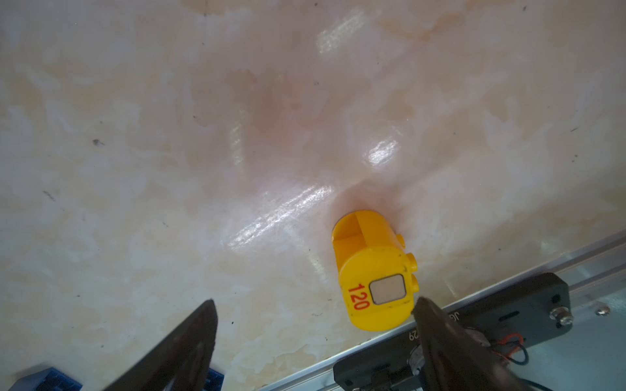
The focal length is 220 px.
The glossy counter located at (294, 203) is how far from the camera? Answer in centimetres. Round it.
13 centimetres
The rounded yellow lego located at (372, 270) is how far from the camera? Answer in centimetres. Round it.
11 centimetres
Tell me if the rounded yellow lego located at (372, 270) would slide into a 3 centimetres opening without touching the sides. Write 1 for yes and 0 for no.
0
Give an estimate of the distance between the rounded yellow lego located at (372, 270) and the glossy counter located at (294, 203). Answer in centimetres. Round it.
6 centimetres
